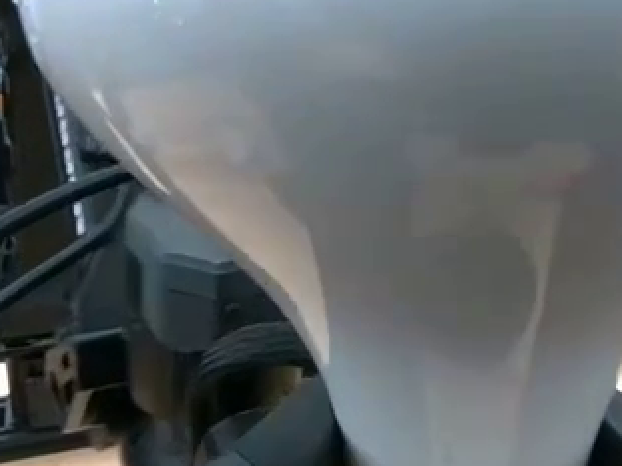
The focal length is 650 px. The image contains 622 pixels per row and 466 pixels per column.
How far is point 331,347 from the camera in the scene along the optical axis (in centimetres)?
7.3

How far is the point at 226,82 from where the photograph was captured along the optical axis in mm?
54

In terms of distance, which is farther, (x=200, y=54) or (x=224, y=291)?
(x=224, y=291)

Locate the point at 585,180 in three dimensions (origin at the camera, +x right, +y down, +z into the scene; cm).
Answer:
(2.2, -0.4, 5.1)

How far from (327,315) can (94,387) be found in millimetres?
162

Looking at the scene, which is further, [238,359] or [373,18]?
[238,359]

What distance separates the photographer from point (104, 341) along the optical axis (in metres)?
0.205

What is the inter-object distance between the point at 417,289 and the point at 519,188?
15mm

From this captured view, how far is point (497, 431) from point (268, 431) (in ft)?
0.090

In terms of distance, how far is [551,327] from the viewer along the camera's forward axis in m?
0.061

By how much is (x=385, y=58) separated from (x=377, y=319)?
0.028 metres

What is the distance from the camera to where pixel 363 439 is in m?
0.078

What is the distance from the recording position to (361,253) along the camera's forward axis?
0.060m

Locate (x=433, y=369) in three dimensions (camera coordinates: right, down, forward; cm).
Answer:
(1.3, 1.5, 6.7)

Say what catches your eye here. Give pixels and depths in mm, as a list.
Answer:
- lightbulb [451,178]: 52 mm

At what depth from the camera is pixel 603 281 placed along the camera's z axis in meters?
0.058

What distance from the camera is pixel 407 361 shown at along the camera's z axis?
67 millimetres

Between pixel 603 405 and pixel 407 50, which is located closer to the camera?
pixel 407 50
